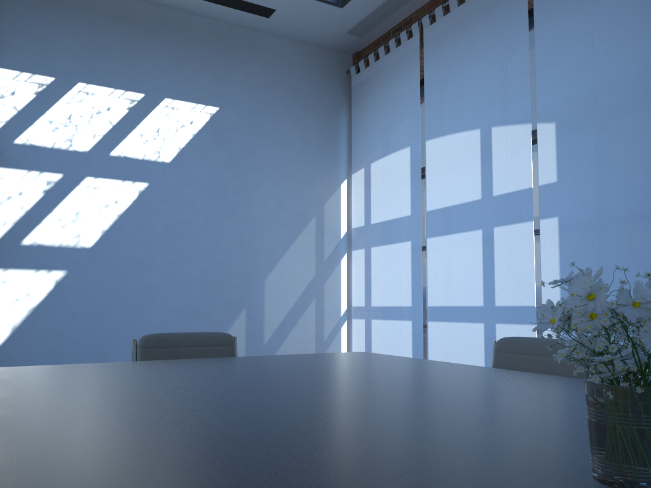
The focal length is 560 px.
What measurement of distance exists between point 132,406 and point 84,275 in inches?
157

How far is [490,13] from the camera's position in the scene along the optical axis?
180 inches

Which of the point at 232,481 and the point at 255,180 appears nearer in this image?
the point at 232,481

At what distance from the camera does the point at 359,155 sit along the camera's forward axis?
6.21m

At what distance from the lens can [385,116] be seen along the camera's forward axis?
5805 millimetres

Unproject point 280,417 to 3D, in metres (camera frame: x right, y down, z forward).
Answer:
(-0.10, 0.33, 1.24)

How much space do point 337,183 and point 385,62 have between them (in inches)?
54.1

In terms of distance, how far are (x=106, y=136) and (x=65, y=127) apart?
35 centimetres

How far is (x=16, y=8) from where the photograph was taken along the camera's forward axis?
4.86m

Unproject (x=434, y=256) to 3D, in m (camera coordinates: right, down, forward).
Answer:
(0.98, -0.09, 5.05)

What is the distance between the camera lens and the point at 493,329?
4410mm

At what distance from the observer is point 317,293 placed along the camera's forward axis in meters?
6.14

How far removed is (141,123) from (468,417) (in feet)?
16.0

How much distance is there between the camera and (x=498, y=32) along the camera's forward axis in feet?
14.7

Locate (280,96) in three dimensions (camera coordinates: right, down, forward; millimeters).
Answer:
(-490, -1835, 6069)

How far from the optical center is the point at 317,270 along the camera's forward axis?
6159 millimetres

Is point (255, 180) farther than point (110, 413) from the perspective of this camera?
Yes

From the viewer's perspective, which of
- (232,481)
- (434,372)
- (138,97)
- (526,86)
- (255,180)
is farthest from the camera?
(255,180)

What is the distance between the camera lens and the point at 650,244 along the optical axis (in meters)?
3.36

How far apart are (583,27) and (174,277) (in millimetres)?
3955

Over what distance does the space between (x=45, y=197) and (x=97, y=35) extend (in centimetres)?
159

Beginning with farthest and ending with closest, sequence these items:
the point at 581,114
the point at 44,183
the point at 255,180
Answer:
1. the point at 255,180
2. the point at 44,183
3. the point at 581,114

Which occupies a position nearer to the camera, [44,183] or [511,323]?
[511,323]
